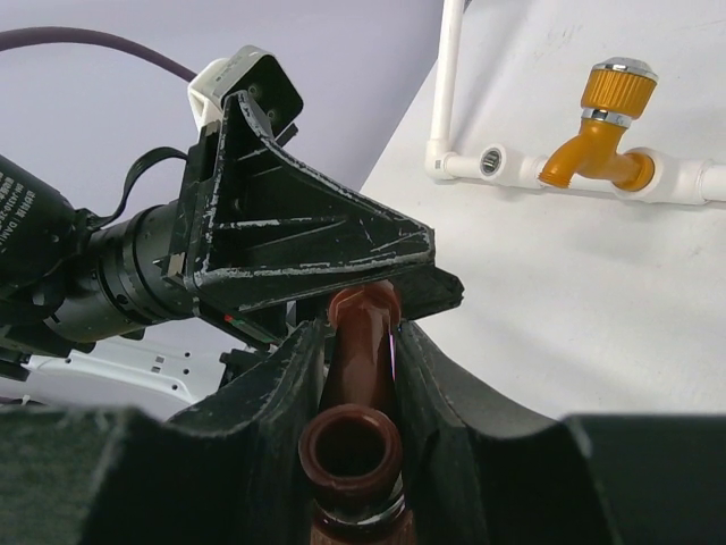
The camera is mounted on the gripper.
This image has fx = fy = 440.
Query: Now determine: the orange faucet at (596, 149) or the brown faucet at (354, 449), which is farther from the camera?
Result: The orange faucet.
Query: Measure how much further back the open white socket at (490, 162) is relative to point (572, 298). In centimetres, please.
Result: Approx. 6.7 cm.
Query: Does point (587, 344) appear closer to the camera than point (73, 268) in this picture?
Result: Nope.
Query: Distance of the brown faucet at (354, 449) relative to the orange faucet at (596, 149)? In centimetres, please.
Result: Approx. 26.3 cm.
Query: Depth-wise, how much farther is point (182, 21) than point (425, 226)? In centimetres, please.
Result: Approx. 47.7 cm.
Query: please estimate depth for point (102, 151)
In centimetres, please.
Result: Approx. 63.8 cm.
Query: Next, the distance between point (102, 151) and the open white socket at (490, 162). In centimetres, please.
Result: Approx. 54.8 cm.
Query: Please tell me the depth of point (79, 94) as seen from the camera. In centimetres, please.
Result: Approx. 60.4 cm.
